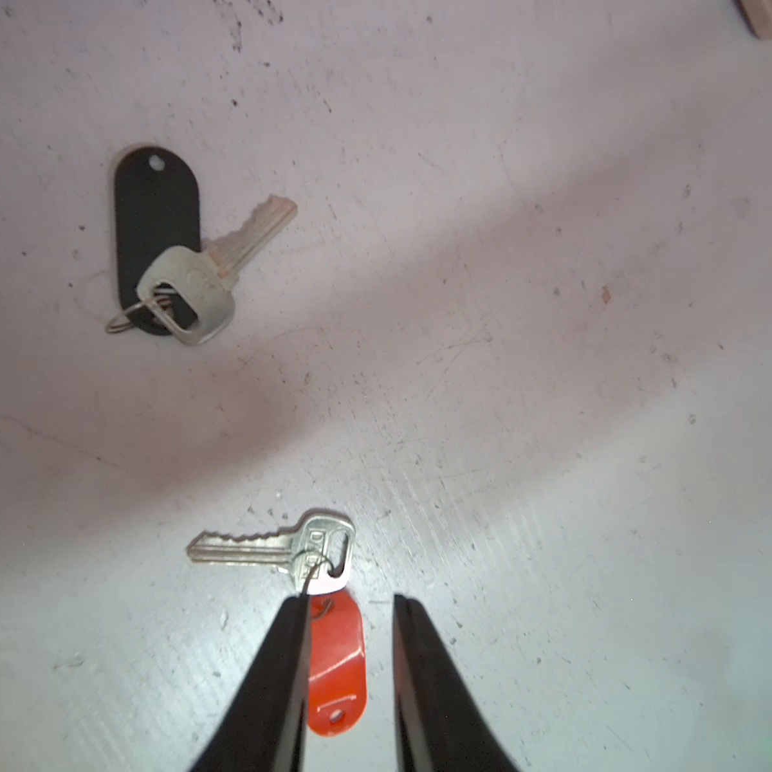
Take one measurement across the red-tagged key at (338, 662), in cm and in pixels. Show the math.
True size ≈ 4.9 cm
Edges: (336, 734), (341, 590)
Size in the image = √((341 - 336)² + (734 - 590)²) = 144 px
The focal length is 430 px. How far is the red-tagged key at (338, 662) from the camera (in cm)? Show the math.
Depth = focal length · true size / size in the image = 430 · 4.9 / 144 = 14.6 cm
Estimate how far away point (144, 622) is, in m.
0.130
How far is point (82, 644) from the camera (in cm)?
12.5
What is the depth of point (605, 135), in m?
0.177
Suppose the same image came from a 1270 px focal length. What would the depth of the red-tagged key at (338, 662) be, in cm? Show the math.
Depth = focal length · true size / size in the image = 1270 · 4.9 / 144 = 43.2 cm
